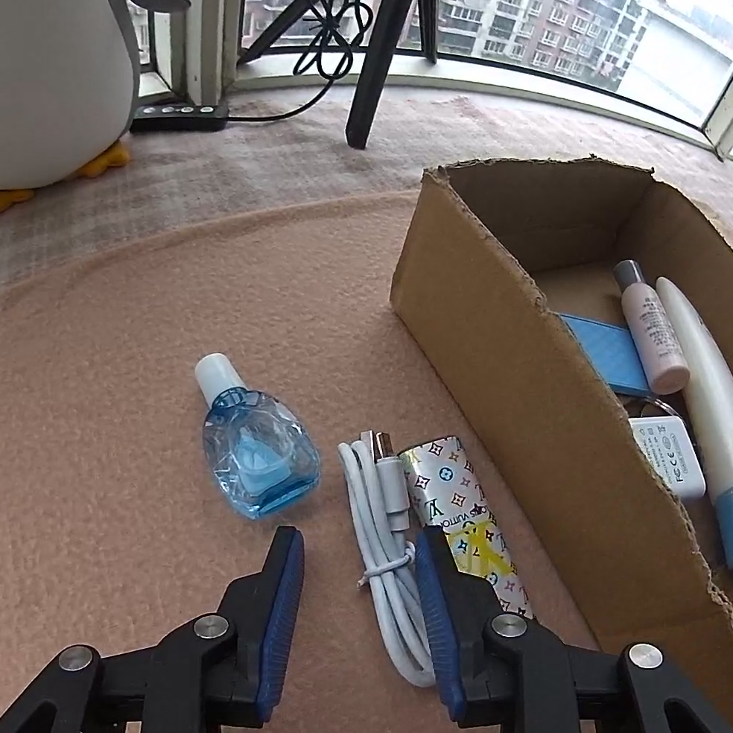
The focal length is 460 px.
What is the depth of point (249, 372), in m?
0.16
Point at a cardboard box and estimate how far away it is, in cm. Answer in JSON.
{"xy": [627, 552], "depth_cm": 10.1}
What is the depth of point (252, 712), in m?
0.06
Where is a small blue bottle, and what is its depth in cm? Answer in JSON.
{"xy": [263, 458], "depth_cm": 12.5}
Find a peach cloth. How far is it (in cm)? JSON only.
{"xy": [2, 492], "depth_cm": 11.8}
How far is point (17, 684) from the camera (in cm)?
9.1
